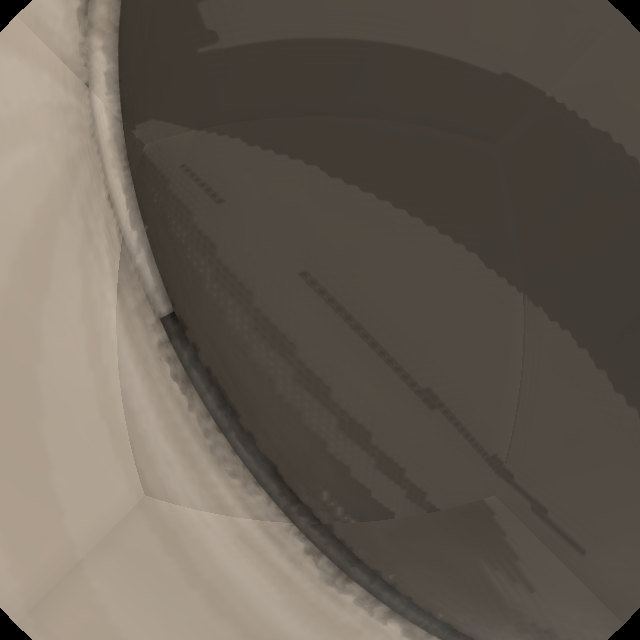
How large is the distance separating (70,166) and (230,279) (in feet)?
0.905

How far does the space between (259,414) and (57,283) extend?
1.162 ft

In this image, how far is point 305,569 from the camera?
0.271m

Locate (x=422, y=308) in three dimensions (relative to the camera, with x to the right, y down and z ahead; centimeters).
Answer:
(2.6, -0.3, 6.2)

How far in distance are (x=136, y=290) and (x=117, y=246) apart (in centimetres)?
15.9

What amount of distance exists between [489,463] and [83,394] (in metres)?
0.169

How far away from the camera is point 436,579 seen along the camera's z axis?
17.6 cm

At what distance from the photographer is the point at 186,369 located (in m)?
1.308

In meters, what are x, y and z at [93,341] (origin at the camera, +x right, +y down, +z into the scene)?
(-0.154, 0.015, 0.129)

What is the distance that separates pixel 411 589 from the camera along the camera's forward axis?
1.286 feet

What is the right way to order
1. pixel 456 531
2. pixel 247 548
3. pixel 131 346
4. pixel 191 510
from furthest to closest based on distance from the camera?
pixel 131 346, pixel 247 548, pixel 191 510, pixel 456 531

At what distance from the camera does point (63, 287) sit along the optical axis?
10.3 cm

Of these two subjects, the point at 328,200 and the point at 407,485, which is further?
the point at 407,485

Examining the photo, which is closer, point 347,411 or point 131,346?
point 347,411

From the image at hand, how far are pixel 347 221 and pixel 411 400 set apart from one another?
0.200 feet

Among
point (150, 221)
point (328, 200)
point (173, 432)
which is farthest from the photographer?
point (150, 221)

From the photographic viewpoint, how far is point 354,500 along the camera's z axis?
219 millimetres

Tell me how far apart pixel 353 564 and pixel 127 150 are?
2035mm

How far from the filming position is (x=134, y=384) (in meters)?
0.186

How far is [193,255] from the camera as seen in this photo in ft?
0.809

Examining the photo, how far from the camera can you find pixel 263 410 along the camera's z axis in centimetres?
33.9

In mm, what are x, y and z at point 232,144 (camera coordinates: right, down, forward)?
(-39, -78, 92)

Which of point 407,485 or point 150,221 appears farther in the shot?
point 150,221
